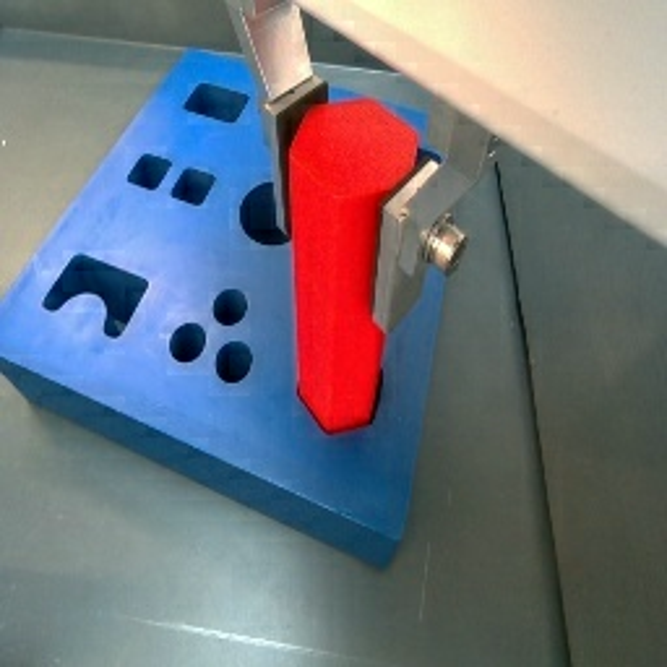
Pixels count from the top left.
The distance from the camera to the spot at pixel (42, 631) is 20 centimetres.
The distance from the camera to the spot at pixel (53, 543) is 21 centimetres.
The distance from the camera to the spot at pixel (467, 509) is 23 centimetres.
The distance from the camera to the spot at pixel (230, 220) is 25 centimetres.
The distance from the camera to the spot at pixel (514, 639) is 20 centimetres.
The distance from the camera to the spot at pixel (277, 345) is 21 centimetres.
